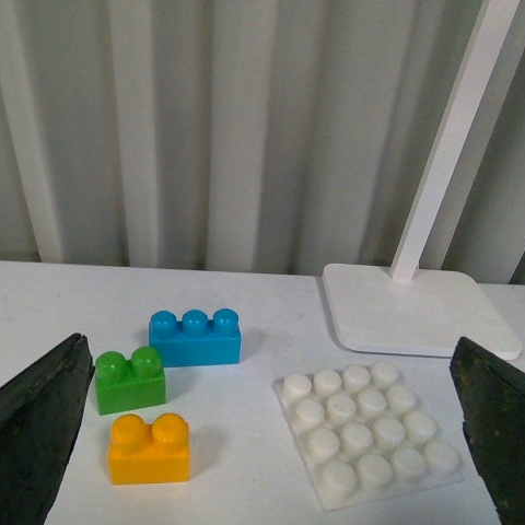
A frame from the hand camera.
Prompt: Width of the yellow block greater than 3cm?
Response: Yes.

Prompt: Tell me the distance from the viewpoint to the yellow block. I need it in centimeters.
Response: 33.9

